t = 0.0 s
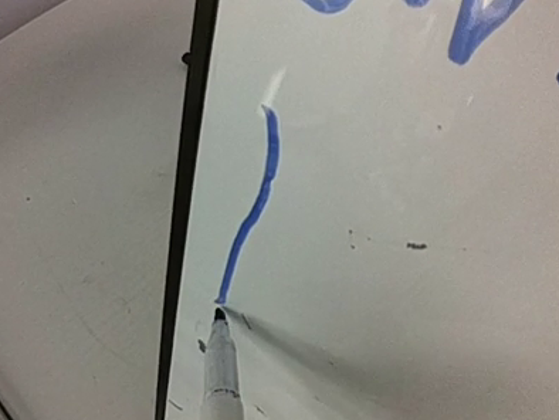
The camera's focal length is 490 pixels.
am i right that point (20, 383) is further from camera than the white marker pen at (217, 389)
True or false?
True.

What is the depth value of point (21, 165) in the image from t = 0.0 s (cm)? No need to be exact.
~38 cm.

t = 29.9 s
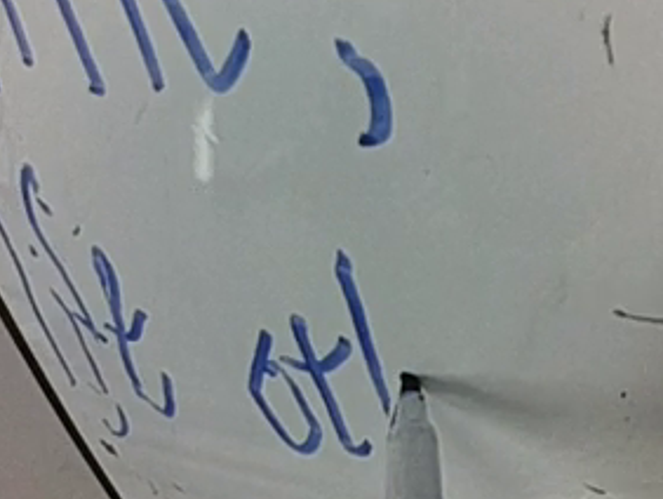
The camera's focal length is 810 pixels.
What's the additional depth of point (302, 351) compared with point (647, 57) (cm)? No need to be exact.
~7 cm.

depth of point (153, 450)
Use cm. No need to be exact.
~22 cm.

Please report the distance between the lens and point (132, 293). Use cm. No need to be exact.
~17 cm.

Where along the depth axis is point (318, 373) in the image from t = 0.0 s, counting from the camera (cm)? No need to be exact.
~12 cm.

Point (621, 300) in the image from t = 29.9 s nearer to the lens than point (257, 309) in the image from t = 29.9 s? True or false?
True.

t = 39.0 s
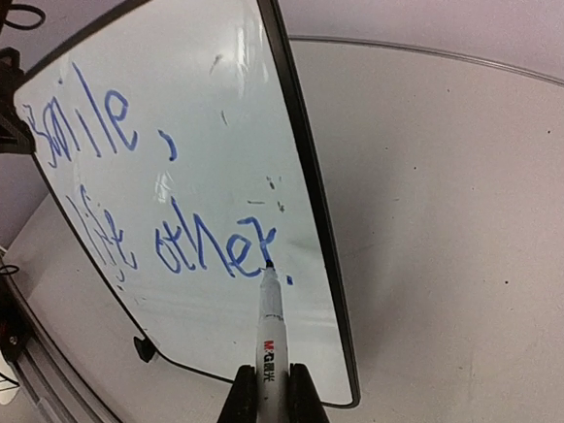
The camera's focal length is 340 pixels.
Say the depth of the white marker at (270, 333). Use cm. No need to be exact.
~10 cm.

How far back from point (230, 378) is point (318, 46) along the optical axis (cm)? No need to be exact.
~34 cm.

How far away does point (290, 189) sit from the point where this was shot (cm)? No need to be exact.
~14 cm.

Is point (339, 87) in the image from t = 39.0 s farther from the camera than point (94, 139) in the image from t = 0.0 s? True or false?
True.

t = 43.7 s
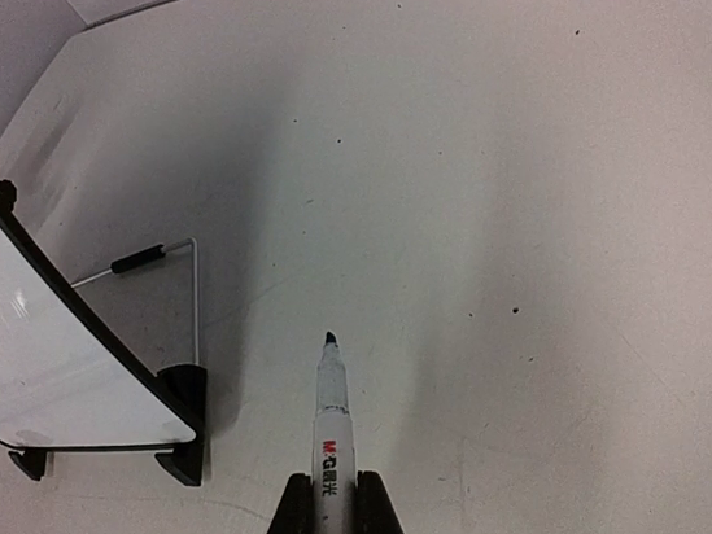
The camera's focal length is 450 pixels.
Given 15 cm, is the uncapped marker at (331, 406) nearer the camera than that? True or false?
True.

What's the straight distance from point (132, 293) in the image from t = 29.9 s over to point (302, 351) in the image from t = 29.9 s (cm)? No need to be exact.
~4 cm.

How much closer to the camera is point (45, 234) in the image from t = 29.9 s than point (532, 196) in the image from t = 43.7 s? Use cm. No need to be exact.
8 cm.

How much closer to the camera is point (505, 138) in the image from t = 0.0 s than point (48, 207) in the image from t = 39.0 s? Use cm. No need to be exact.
48 cm.

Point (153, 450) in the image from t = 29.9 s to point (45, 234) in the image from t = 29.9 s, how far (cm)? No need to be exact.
~7 cm.

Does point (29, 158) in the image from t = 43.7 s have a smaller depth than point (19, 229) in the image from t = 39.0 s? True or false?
True.

